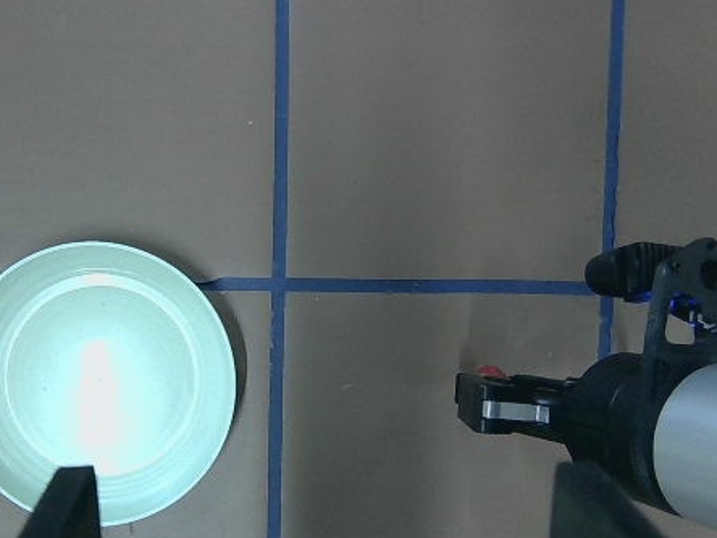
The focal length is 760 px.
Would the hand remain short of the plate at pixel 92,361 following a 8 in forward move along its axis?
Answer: Yes
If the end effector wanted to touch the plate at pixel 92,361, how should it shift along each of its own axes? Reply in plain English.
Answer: The TCP reaches the plate at pixel 92,361 after a tool-frame translation of 5.7 in to the left, 3.3 in down and 14.3 in forward.
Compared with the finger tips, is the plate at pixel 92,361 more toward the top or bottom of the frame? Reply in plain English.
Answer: The plate at pixel 92,361 is nearer the top of the frame than the finger tips.
